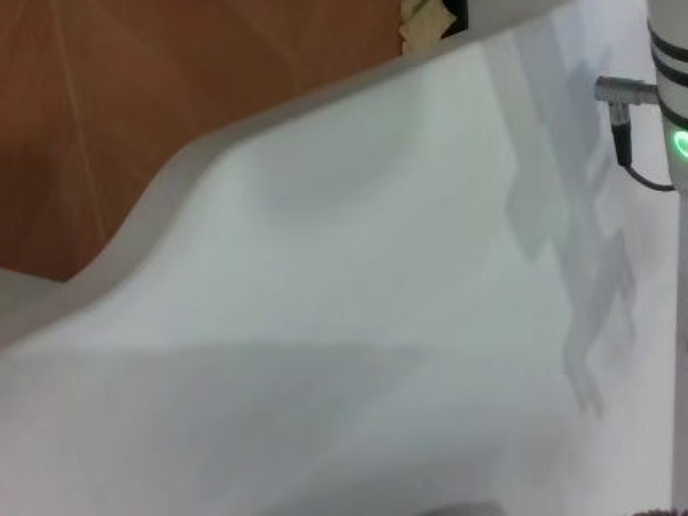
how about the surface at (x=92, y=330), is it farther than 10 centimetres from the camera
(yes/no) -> Yes
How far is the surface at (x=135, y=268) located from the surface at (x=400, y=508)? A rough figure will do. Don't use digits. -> Sixteen centimetres
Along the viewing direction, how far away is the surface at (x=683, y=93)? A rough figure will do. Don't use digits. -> Thirty-seven centimetres
